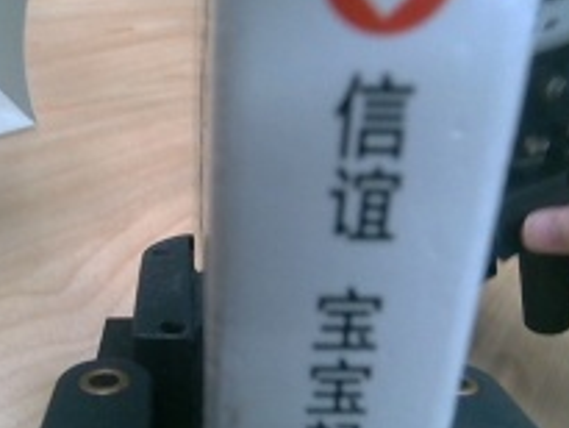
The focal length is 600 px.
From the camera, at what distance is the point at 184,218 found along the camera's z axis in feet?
1.034

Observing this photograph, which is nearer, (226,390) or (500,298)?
(226,390)

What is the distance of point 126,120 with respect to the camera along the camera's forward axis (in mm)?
354

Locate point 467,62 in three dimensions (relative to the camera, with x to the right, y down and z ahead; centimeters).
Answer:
(1.3, -1.1, 4.6)

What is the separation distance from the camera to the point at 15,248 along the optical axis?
244mm

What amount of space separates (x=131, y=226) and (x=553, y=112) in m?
0.190

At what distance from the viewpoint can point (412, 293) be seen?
5.2 cm

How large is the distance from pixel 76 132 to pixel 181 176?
0.064 m

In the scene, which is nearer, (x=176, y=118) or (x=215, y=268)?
(x=215, y=268)

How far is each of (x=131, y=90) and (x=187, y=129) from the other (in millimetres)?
44

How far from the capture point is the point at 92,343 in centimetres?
23.1

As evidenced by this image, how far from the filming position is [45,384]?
0.680ft

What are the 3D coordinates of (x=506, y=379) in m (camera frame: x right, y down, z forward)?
(0.120, 0.092, 0.353)

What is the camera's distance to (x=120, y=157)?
0.326 m

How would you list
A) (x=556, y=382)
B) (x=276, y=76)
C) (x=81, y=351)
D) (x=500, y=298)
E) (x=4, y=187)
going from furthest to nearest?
(x=500, y=298), (x=556, y=382), (x=4, y=187), (x=81, y=351), (x=276, y=76)

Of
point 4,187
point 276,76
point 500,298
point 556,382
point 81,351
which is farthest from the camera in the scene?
point 500,298

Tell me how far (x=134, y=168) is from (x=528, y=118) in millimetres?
190

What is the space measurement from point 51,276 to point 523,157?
211 millimetres

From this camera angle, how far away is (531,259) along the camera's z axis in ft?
1.039

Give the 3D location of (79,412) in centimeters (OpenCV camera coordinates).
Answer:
(-2.4, 2.3, 6.5)

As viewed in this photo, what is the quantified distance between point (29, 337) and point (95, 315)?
0.031 m

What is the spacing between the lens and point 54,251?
25.4 cm
